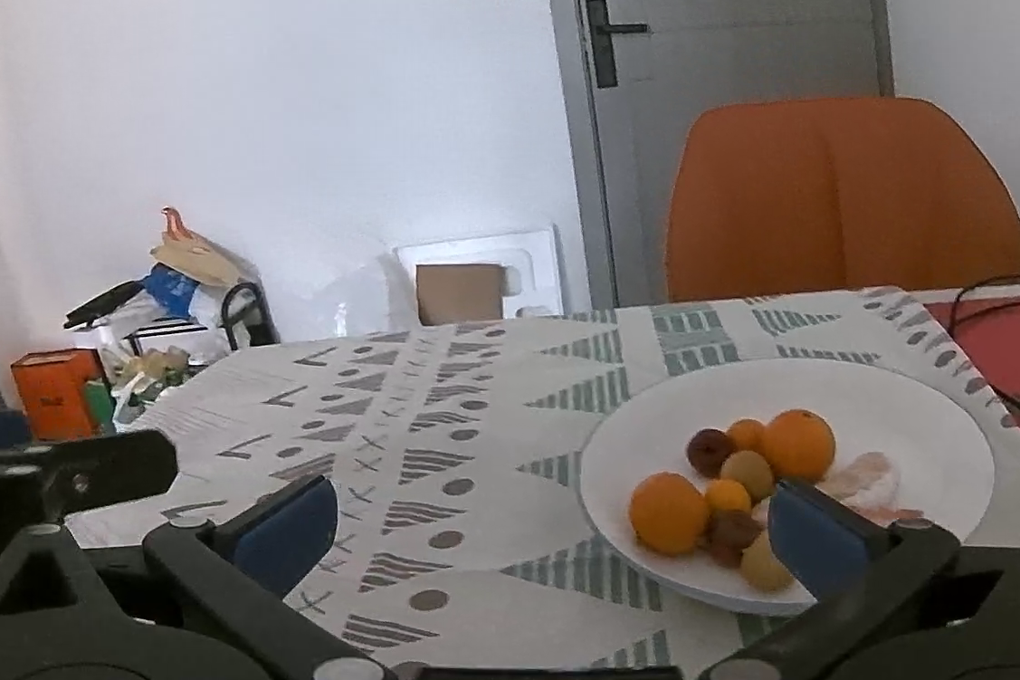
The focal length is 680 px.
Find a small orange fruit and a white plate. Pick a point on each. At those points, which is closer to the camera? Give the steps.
Small orange fruit: pixel (667, 507), depth ≈ 28.8 cm
White plate: pixel (873, 409), depth ≈ 34.8 cm
Depths: 28.8 < 34.8
Answer: small orange fruit
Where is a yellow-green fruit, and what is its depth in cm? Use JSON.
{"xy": [748, 466], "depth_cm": 32.1}
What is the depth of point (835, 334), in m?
0.499
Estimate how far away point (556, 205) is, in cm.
180.8
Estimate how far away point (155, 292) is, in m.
1.786
